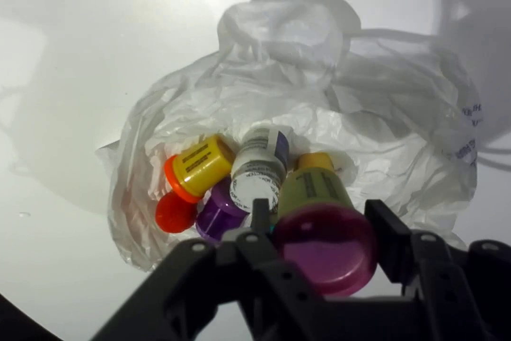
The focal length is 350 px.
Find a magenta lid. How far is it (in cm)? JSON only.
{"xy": [324, 239], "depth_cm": 14.7}
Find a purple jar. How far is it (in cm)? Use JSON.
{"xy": [221, 216], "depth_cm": 34.9}
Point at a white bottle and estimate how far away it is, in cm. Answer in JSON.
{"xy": [259, 169], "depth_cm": 26.6}
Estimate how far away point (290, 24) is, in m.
0.25
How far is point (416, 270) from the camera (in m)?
0.10
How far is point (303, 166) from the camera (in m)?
0.32
